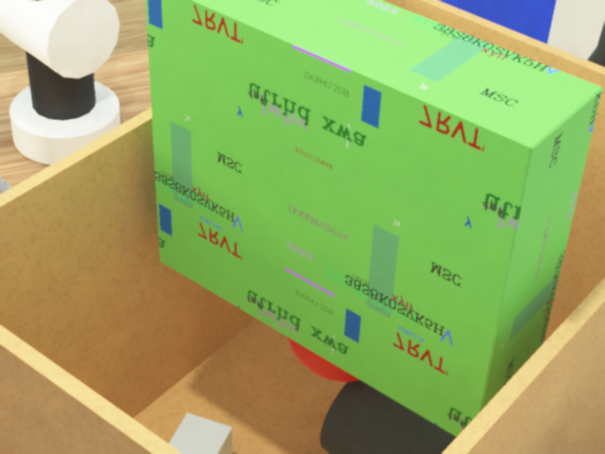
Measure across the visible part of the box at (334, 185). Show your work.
True size ≈ 21.8 cm
Edges: (151, 113), (558, 273)
Size in pixels = √((558 − 151)² + (273 − 113)²) = 437 px
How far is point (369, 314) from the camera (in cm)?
55.3
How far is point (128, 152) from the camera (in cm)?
61.3
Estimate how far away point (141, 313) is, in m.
0.691
